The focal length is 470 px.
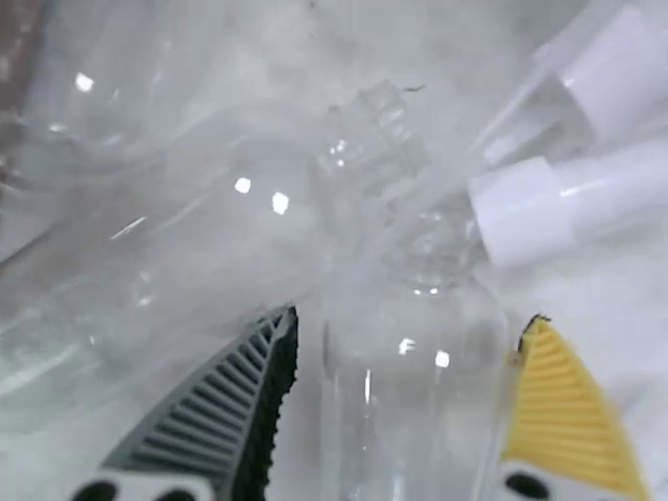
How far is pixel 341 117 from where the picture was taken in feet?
0.372

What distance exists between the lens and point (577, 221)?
9.3 cm

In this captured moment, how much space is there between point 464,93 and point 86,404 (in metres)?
0.149

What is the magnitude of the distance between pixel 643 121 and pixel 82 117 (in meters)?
0.135

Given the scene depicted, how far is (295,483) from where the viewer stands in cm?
15.3

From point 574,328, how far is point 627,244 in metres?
0.025

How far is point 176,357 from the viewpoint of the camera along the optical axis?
14.4cm

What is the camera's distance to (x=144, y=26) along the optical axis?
114 millimetres

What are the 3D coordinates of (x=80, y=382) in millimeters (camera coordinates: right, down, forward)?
(-83, 41, 153)

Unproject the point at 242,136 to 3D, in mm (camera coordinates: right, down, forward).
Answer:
(-23, -30, 119)

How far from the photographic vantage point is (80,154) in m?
0.127

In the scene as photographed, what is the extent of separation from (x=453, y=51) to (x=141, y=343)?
11.8 cm

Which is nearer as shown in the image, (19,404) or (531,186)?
(531,186)

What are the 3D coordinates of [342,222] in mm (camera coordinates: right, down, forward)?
(2, -9, 122)

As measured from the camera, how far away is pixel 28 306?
0.146m

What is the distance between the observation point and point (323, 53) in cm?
10.9

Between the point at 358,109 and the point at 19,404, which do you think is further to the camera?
the point at 19,404

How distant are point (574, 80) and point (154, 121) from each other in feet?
0.325

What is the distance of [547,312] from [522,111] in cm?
5.2

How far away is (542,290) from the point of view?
12.1 cm
